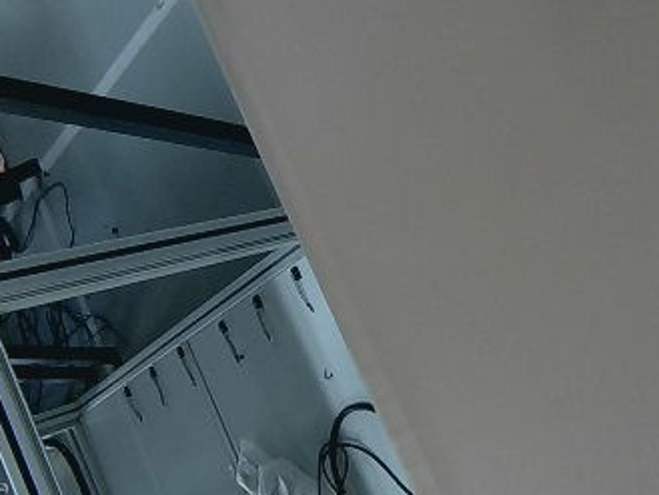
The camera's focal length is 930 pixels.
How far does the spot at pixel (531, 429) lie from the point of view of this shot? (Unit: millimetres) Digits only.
464
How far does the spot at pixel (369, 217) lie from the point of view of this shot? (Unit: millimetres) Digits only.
538
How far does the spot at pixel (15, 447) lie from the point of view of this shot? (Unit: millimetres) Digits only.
952
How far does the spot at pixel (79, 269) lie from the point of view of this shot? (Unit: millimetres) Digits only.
1101
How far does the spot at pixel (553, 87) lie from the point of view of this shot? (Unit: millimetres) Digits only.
441
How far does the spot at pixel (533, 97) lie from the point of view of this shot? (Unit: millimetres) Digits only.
449
